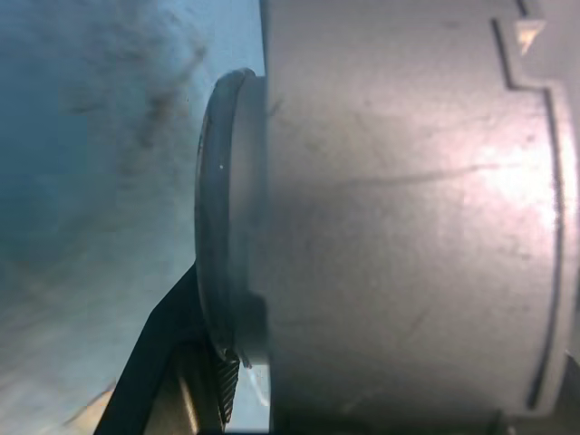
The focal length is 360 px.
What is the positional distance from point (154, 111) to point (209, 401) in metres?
0.088

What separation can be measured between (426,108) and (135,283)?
91mm

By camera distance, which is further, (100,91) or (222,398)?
(100,91)

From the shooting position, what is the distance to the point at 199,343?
6.6cm

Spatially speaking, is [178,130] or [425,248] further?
[178,130]

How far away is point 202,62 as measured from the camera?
14.4cm

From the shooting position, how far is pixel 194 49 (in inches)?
5.43

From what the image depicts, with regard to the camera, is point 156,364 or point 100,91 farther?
point 100,91

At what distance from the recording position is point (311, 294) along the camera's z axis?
5.1 centimetres

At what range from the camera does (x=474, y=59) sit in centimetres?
5.1

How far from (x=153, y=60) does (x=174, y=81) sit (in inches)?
0.47

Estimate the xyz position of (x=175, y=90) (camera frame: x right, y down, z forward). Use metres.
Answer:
(-0.040, -0.047, 0.126)

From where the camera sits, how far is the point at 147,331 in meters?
0.069

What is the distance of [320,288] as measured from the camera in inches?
2.01

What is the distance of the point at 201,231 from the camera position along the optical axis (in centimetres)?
5.9

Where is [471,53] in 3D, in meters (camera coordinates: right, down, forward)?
(0.026, -0.024, 0.051)

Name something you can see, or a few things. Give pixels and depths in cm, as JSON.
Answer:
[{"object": "lid", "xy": [217, 227], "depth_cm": 5.7}]
